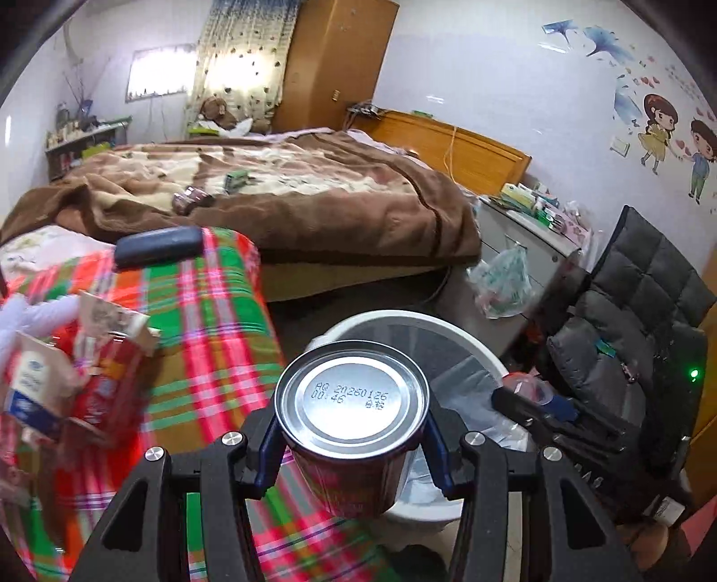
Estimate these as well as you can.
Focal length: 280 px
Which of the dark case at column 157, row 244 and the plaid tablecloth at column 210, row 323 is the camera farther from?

dark case

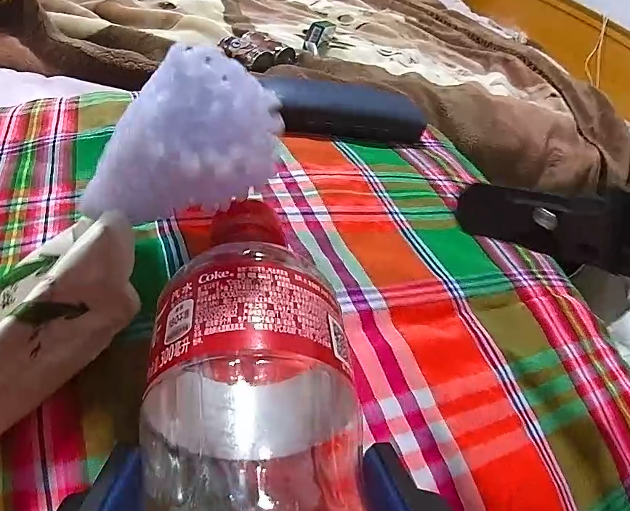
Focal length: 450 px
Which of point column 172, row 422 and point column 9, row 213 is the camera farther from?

point column 9, row 213

